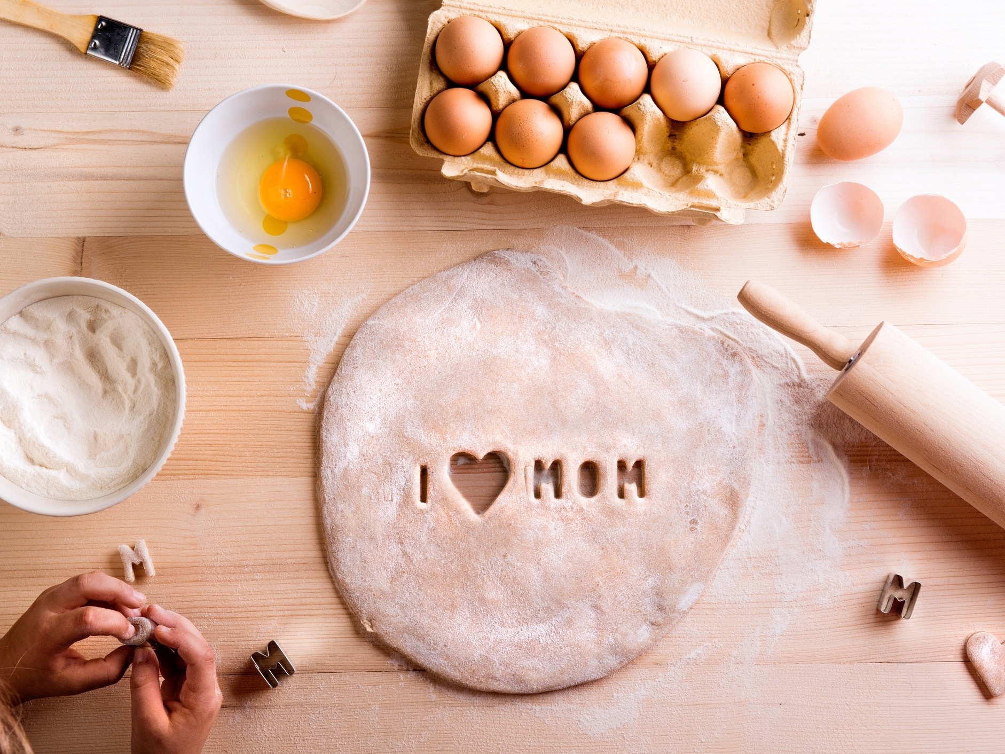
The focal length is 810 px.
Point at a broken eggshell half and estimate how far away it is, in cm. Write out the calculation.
Pixel: (929, 230)
Edge pixels: (895, 216), (965, 246)
Size in the image = sqrt((965 - 895)^2 + (246 - 216)^2) = 76 px
Actual size: about 5.0 cm
Distance = focal length * actual size / size in the image = 810 * 5.0 / 76 = 53.3 cm
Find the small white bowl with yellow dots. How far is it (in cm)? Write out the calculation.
Pixel: (277, 175)
Edge pixels: (185, 181), (368, 167)
Size in the image = sqrt((368 - 185)^2 + (181 - 167)^2) = 184 px
Actual size: about 11.3 cm
Distance = focal length * actual size / size in the image = 810 * 11.3 / 184 = 49.7 cm
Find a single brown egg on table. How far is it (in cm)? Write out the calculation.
Pixel: (860, 124)
Edge pixels: (820, 146), (900, 102)
Size in the image = sqrt((900 - 820)^2 + (146 - 102)^2) = 91 px
Actual size: about 5.8 cm
Distance = focal length * actual size / size in the image = 810 * 5.8 / 91 = 51.6 cm
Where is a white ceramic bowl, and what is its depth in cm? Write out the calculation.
Pixel: (241, 119)
Edge pixels: (185, 180), (366, 146)
Size in the image = sqrt((366 - 185)^2 + (180 - 146)^2) = 184 px
Actual size: about 11.1 cm
Distance = focal length * actual size / size in the image = 810 * 11.1 / 184 = 48.9 cm
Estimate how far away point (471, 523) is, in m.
0.518
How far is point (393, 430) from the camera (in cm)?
52.1
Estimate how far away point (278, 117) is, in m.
0.501
